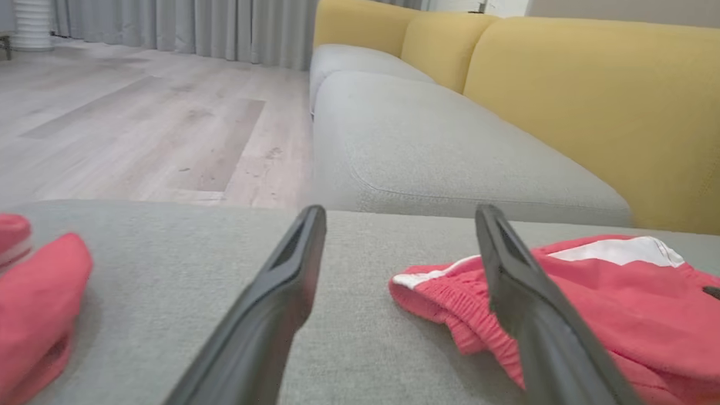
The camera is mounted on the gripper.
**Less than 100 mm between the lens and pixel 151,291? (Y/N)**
N

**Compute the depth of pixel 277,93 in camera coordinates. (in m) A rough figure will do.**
2.50 m

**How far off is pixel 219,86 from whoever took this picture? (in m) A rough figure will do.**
2.45 m

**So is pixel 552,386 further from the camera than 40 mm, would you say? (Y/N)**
Y

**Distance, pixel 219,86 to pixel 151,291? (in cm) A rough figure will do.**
244 cm

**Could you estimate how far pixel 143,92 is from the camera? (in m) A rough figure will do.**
2.08 m

